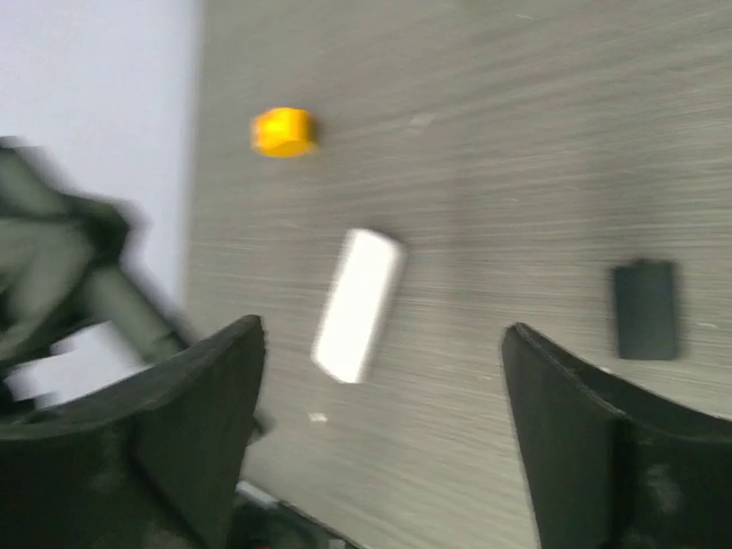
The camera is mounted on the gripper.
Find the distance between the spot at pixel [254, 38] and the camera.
60.2 centimetres.

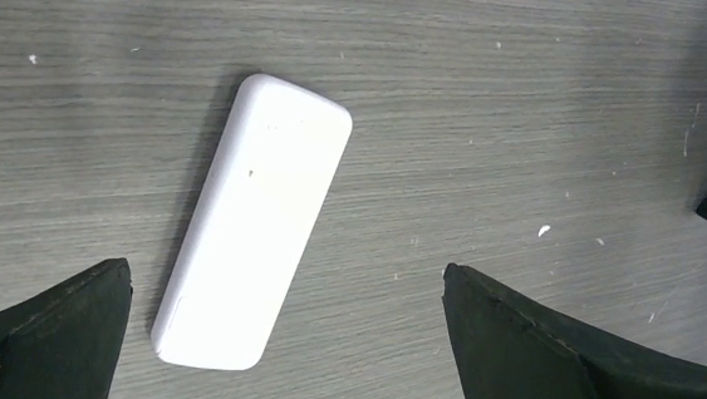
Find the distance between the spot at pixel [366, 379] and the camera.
32.3 centimetres.

